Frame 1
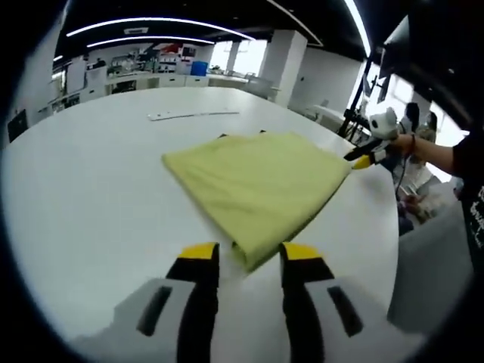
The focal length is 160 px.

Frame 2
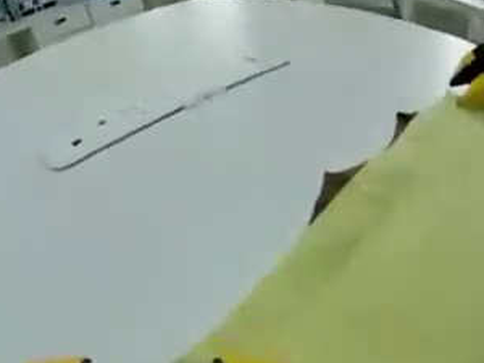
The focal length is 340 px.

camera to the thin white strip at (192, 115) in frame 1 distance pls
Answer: 0.41 m.
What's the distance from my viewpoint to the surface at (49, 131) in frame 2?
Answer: 0.30 m.
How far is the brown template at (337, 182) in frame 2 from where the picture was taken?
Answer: 0.20 m.
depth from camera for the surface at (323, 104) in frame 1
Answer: 2.87 m.
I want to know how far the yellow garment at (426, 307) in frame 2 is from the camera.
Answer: 0.13 m.
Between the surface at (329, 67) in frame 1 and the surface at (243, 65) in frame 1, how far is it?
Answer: 3.21 m.
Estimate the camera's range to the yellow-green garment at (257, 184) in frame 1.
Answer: 0.22 m.
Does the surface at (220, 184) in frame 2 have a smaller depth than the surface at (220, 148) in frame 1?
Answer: Yes.
